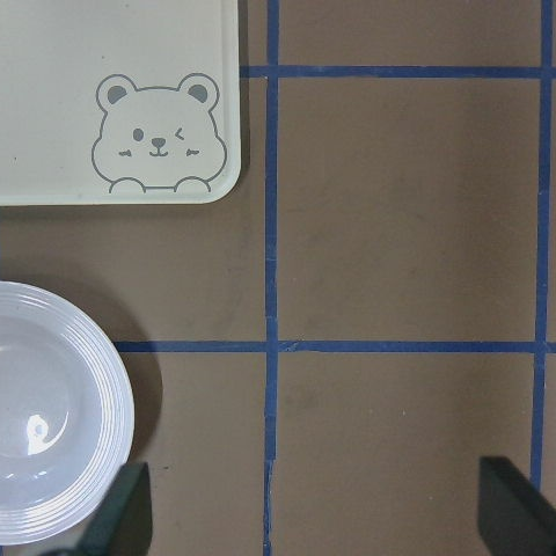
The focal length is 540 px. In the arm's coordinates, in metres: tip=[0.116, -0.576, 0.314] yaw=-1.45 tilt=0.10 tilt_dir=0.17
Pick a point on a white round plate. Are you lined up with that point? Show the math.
White round plate: pixel (17, 411)
Spot straight below the gripper: (288, 347)
Offset right in the image ≈ -0.240 m
Offset up in the image ≈ -0.053 m
Image right, in the arm's axes = (cos(yaw), sin(yaw)) = (cos(-1.45), sin(-1.45)) = (0.121, -0.993)
Image up, in the arm's axes = (-sin(yaw), cos(yaw)) = (0.993, 0.121)
Move = offset right * image right + offset up * image up = -0.240 * (0.121, -0.993) + (-0.053) * (0.993, 0.121) = (-0.082, 0.232) m
Goal = tip + move = (0.116, -0.576) + (-0.082, 0.232) = (0.034, -0.344) m
Distance to move = sqrt((-0.082)^2 + 0.232^2) = 0.246 m
Lined up (within 0.02 m)? 0.246 >= 0.02, so no
